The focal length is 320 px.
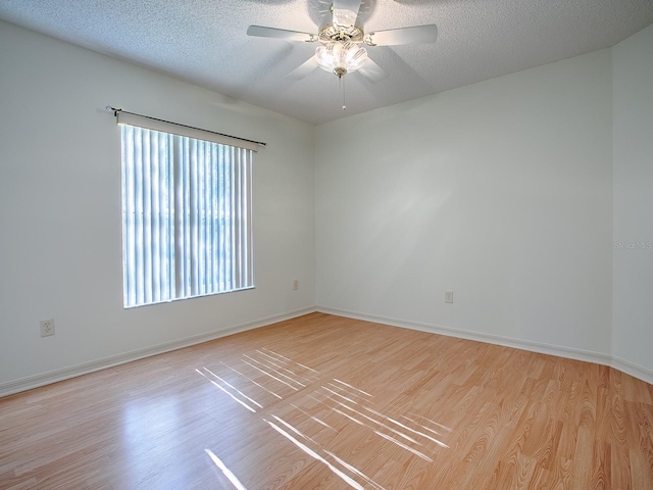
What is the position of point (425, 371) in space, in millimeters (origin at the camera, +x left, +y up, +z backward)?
(-768, -973, -2492)

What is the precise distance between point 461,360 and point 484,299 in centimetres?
75

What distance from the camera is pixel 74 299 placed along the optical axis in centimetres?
243

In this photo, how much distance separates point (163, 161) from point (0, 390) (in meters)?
1.99

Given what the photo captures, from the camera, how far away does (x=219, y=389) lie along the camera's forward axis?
87.4 inches

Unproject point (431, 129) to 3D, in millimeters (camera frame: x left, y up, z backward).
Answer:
(-1112, 1231, -3430)

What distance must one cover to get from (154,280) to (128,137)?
1227 millimetres

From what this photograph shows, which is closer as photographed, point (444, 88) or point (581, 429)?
point (581, 429)

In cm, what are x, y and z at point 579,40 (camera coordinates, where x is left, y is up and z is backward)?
(-187, 152, -239)

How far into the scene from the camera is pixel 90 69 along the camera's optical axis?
249cm

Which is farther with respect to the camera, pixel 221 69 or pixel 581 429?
pixel 221 69

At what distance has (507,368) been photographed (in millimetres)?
2529

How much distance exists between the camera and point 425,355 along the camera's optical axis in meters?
2.80

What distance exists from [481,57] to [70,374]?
4.04 metres

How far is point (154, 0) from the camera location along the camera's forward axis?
1940 millimetres

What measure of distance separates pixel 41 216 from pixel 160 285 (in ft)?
3.24

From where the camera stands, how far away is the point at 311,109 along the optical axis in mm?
3814

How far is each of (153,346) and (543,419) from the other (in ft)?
9.64

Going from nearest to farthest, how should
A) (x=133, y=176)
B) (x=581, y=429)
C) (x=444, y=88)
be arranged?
(x=581, y=429) < (x=133, y=176) < (x=444, y=88)

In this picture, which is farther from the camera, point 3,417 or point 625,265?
point 625,265

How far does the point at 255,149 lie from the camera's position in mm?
3646

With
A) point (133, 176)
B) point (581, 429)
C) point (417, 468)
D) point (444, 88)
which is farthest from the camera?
point (444, 88)

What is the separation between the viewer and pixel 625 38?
7.79 ft
